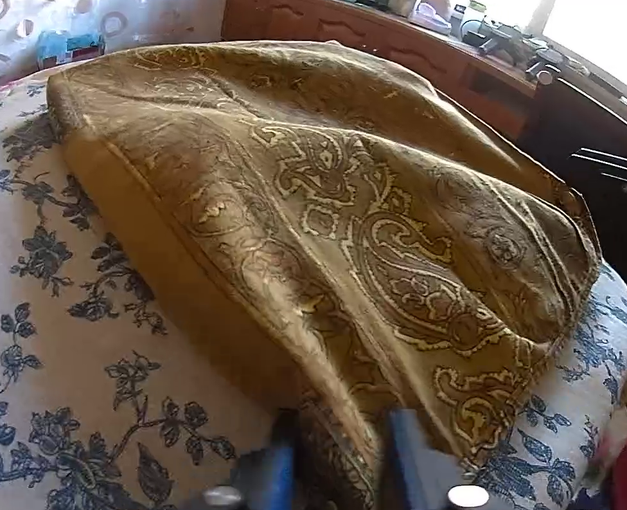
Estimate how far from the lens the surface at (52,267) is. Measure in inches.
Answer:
5.8
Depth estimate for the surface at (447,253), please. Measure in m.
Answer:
0.162
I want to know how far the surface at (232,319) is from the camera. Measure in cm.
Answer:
12.5
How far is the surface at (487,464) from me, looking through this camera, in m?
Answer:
0.120
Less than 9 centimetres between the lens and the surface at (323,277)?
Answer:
No
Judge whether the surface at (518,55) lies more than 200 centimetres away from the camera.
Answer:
No
